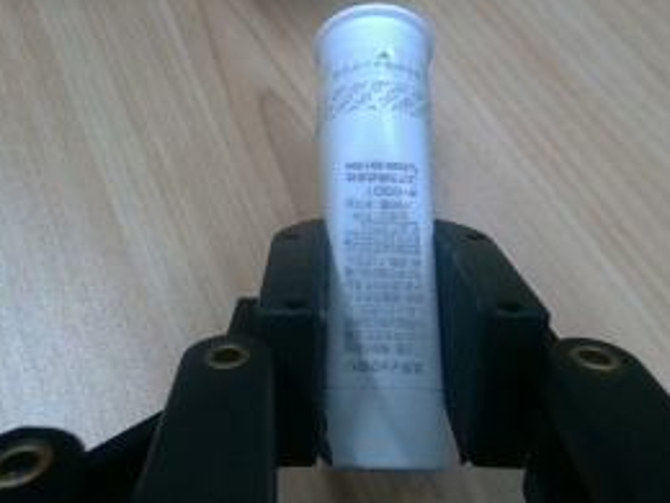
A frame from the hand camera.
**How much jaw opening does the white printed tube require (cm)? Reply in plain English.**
1.8 cm or so.

